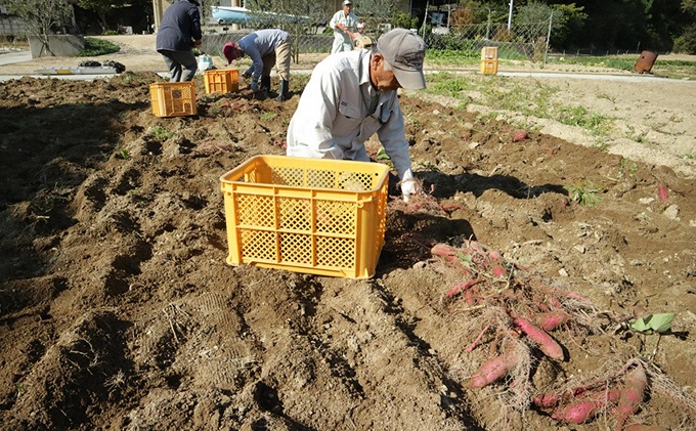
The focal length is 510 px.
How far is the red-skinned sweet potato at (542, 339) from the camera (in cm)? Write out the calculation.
Endpoints: (516, 317), (563, 359)
True size ≈ 32.4 cm
Apparent size = √((563 − 516)² + (359 − 317)²) = 63 px
Distance from the camera = focal length × true size / apparent size = 510 × 32.4 / 63 = 262.3 cm
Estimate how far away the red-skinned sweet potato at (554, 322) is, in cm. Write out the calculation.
Endpoints: (535, 323), (568, 317)
True size ≈ 17.9 cm
Apparent size = √((568 − 535)² + (323 − 317)²) = 34 px
Distance from the camera = focal length × true size / apparent size = 510 × 17.9 / 34 = 268.5 cm
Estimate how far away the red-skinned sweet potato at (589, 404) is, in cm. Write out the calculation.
Endpoints: (553, 418), (620, 392)
True size ≈ 32.7 cm
Apparent size = √((620 − 553)² + (418 − 392)²) = 72 px
Distance from the camera = focal length × true size / apparent size = 510 × 32.7 / 72 = 231.6 cm
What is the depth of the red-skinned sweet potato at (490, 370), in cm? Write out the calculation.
Endpoints: (469, 382), (516, 357)
True size ≈ 25.6 cm
Apparent size = √((516 − 469)² + (382 − 357)²) = 53 px
Distance from the camera = focal length × true size / apparent size = 510 × 25.6 / 53 = 246.3 cm
